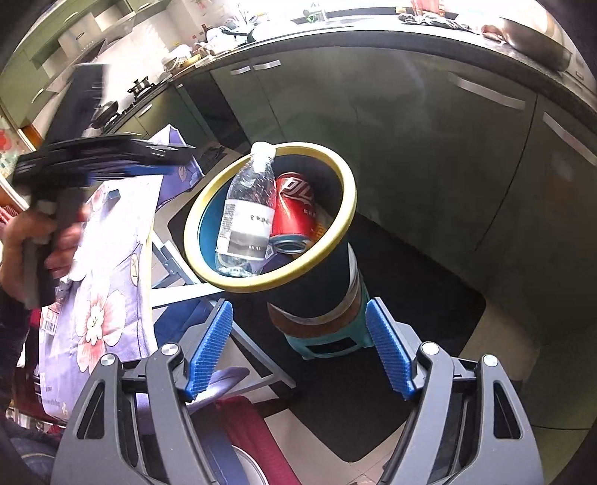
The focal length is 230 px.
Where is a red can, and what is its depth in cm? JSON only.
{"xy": [296, 208], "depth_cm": 29.9}
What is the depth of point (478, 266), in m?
0.548
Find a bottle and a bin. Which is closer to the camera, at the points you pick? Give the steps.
Bottle: pixel (247, 215), depth ~ 26.2 cm
Bin: pixel (345, 219), depth ~ 22.4 cm
Compare the depths: 22.4 < 26.2
Closer to the camera: bin
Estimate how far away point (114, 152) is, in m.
0.103
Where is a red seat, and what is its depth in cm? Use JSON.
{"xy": [256, 440], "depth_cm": 30.7}
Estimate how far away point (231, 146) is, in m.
1.567
